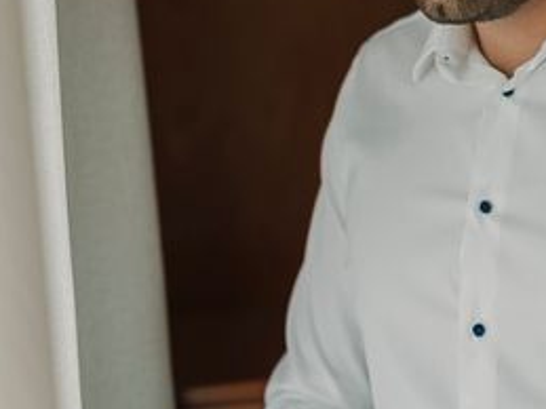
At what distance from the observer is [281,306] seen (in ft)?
8.10

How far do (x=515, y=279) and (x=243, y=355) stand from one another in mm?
679

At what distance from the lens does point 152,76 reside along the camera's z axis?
2.47 metres

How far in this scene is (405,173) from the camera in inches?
65.7

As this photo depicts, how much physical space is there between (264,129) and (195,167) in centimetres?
12

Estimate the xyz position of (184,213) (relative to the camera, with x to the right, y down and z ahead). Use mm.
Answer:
(-128, 14, 2464)

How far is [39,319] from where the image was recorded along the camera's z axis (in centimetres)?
158

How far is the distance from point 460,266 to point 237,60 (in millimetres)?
967

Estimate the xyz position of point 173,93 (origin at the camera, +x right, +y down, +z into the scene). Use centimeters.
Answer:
(-14, -16, 247)

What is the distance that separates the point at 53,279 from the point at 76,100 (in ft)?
1.05

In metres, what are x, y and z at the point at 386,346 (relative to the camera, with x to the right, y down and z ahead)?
(0.11, 0.14, 1.64)

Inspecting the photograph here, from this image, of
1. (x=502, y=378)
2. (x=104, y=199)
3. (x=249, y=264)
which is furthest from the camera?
(x=249, y=264)

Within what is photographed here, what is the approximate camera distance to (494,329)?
155 cm

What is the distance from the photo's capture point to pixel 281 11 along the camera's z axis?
8.19ft

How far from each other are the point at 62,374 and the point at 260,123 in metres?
0.95

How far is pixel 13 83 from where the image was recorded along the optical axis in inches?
62.6

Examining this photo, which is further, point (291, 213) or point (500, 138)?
point (291, 213)

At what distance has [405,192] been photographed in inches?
65.3

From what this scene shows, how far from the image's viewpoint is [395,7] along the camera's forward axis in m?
2.52

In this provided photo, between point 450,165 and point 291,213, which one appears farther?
point 291,213

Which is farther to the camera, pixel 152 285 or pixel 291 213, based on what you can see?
pixel 291 213

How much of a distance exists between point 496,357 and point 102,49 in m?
0.59

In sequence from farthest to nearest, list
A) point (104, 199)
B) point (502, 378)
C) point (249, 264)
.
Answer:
1. point (249, 264)
2. point (104, 199)
3. point (502, 378)
